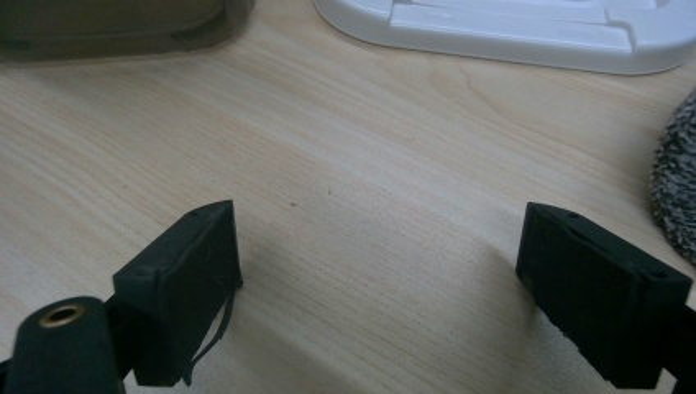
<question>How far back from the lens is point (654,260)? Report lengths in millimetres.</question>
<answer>61 mm</answer>
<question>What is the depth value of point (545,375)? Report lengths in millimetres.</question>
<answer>89 mm</answer>
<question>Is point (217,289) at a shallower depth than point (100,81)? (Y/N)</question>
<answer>Y</answer>
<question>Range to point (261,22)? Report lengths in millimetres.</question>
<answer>158 mm</answer>
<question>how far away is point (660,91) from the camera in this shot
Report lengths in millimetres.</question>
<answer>137 mm</answer>
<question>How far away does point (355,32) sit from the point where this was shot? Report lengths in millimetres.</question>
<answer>148 mm</answer>
